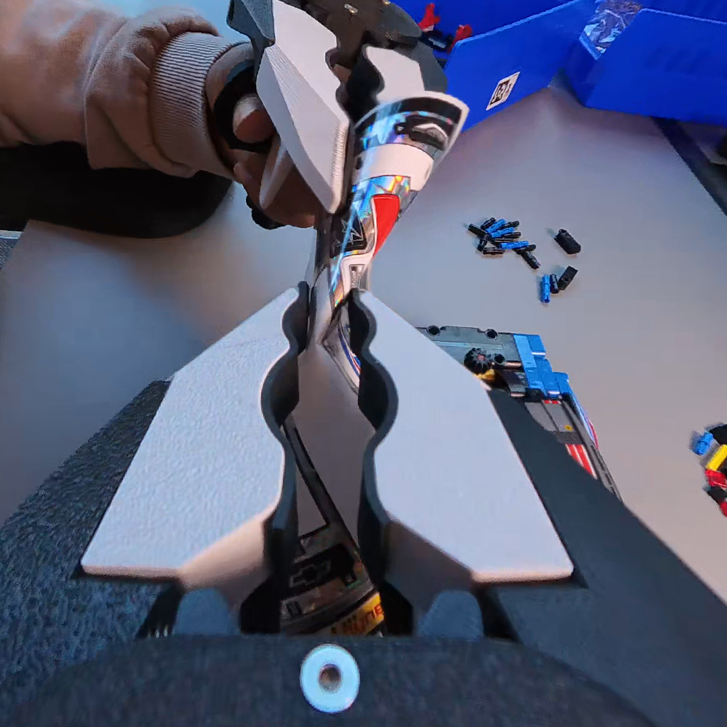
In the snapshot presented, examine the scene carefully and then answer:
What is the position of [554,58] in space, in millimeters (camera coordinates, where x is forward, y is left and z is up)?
(515, -199, 326)

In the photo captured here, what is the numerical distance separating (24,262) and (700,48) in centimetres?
64.0

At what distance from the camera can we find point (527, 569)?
67 mm

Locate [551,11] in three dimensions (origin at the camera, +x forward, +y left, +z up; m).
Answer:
(0.420, -0.161, 0.308)

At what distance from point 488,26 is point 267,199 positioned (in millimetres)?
543

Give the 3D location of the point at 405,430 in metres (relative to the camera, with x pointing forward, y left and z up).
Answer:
(0.086, -0.007, -0.011)

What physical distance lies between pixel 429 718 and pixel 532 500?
0.116ft

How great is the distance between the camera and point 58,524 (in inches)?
2.65

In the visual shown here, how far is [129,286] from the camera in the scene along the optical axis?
295 mm

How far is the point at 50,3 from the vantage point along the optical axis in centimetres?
28.0

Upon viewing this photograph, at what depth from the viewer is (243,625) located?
205 millimetres

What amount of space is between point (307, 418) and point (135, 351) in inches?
4.16

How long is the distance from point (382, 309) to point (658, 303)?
337 millimetres

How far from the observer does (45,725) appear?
4.6 cm

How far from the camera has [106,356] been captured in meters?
0.265

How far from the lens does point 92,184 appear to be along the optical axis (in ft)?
1.035

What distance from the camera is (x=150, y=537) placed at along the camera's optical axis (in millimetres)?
67
